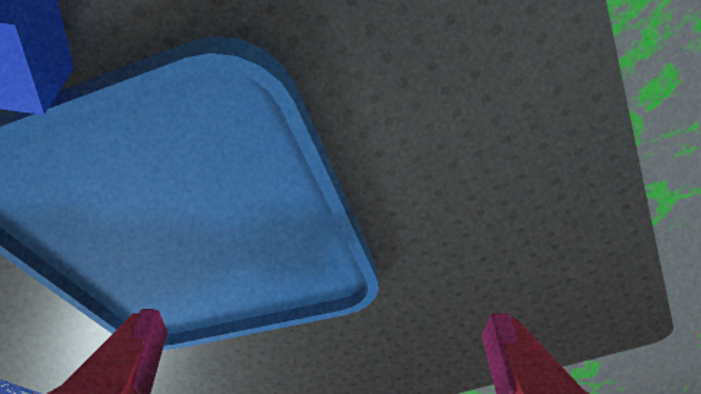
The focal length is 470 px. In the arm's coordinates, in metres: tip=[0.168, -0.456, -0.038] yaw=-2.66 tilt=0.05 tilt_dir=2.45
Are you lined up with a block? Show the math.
Block: pixel (12, 44)
Spot straight below the gripper: (323, 175)
Error right in the picture ≈ -0.077 m
Error up in the picture ≈ 0.055 m
Picture right, in the arm's axes = (cos(yaw), sin(yaw)) = (cos(-2.66), sin(-2.66)) = (-0.886, -0.463)
Picture up, in the arm's axes = (-sin(yaw), cos(yaw)) = (0.463, -0.886)
Move = error right * picture right + error up * picture up = -0.077 * (-0.886, -0.463) + 0.055 * (0.463, -0.886) = (0.094, -0.013) m
Goal = tip + move = (0.168, -0.456) + (0.094, -0.013) = (0.262, -0.469) m
Distance to move = sqrt(0.094^2 + (-0.013)^2) = 0.095 m
Lined up (within 0.02 m)? 0.095 >= 0.02, so no
